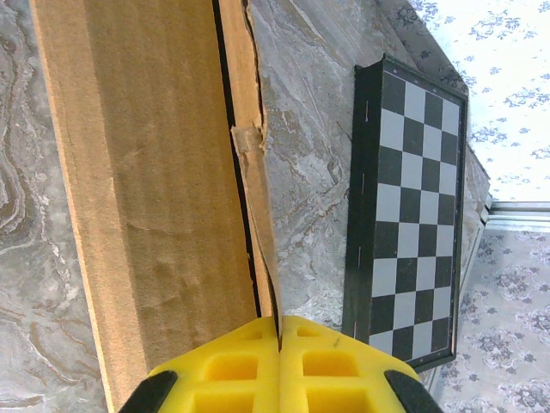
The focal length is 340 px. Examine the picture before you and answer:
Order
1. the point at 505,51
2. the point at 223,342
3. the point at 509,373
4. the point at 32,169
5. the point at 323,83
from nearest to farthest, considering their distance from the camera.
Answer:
the point at 223,342
the point at 32,169
the point at 323,83
the point at 505,51
the point at 509,373

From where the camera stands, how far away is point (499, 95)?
443 mm

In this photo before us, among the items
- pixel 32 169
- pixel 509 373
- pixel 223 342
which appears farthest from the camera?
pixel 509 373

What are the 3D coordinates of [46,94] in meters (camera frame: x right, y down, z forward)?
(-0.151, -0.074, 0.218)

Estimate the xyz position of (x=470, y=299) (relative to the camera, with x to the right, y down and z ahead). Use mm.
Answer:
(355, 169, 607)

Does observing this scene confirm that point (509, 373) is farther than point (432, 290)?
Yes

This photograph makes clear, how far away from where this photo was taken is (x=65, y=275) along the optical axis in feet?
0.742

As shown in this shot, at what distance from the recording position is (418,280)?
0.395 metres

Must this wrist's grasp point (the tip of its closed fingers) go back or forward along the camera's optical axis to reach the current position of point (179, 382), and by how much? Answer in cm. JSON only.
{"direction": "back", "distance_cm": 3.2}

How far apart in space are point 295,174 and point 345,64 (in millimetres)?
146

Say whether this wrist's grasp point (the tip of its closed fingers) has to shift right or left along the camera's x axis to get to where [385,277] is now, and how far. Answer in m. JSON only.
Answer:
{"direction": "right", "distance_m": 0.116}

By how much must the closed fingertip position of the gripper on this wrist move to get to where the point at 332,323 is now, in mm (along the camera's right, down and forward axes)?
(61, 93, 278)

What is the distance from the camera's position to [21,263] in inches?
8.34

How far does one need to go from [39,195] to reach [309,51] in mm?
277

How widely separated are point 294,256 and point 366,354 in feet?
0.890

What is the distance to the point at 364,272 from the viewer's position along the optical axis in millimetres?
355

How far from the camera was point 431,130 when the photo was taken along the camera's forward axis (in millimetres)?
407

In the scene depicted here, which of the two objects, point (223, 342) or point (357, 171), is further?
point (357, 171)

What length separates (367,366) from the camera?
6.5 cm

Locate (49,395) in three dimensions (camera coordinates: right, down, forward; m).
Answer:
(-0.151, 0.126, 0.222)

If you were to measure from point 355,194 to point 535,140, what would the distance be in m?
0.312

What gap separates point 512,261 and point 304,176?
47.9 centimetres

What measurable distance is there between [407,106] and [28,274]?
15.09 inches

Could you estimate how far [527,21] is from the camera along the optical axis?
0.352m

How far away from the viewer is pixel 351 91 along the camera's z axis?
38.4 cm

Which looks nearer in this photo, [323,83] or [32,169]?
[32,169]

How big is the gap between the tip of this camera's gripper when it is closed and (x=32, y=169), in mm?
209
